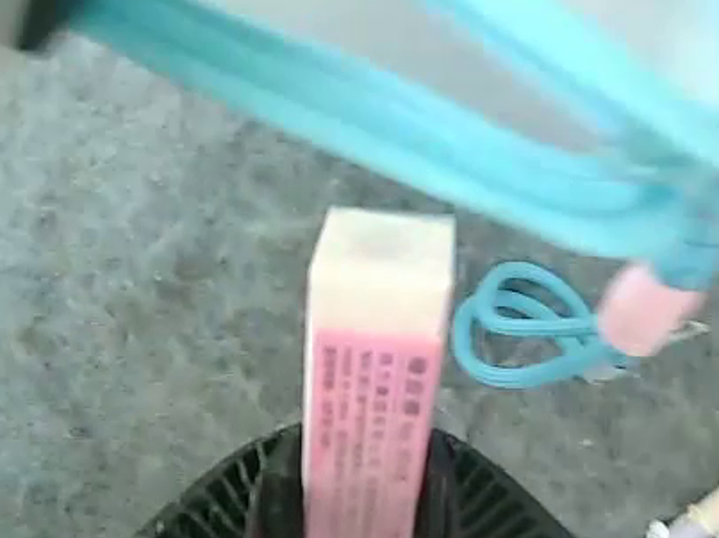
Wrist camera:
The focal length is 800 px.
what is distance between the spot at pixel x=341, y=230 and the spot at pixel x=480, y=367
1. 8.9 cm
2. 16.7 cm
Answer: 2. 16.7 cm
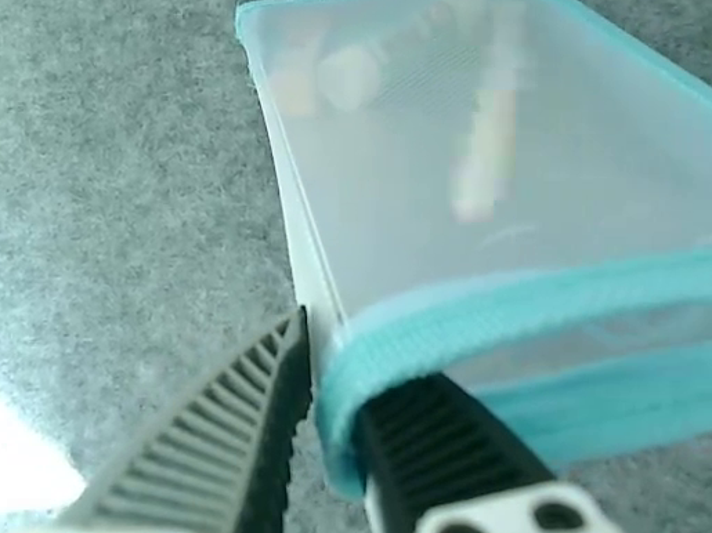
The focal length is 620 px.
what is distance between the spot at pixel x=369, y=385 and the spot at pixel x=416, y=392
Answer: 0.9 cm.
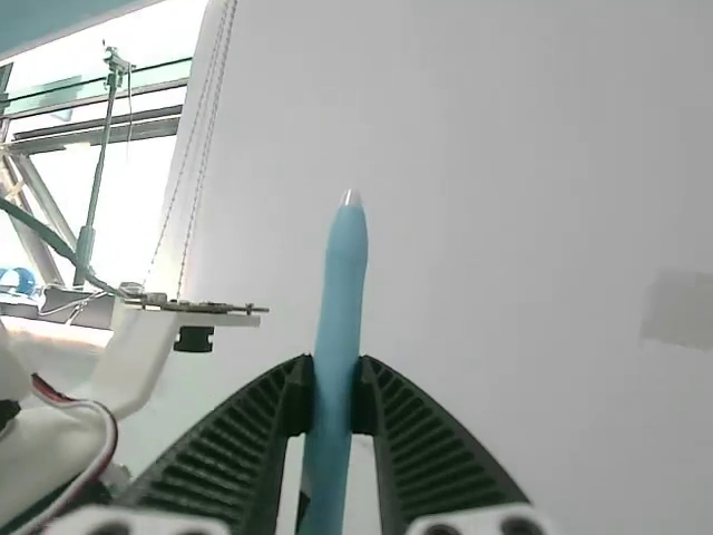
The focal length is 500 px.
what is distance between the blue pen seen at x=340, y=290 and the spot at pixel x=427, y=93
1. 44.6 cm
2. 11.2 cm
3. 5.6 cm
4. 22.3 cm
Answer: 1. 44.6 cm
